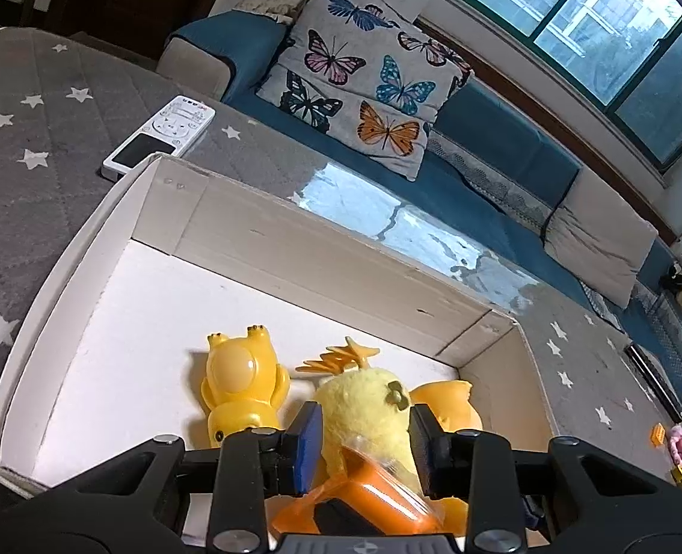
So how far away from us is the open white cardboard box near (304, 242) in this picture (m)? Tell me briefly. Somewhere near 0.266 m.
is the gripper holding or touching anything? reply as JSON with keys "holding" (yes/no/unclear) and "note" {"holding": "unclear", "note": "jaws are open around a fluffy yellow toy and an orange item, but contact can't be confirmed"}
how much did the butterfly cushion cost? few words Can't tell from a photo.
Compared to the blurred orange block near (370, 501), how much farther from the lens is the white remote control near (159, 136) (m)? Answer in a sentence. The white remote control near (159, 136) sits 0.199 m further back.
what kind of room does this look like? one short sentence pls It looks like a living room, with a sofa and cushions by a window.
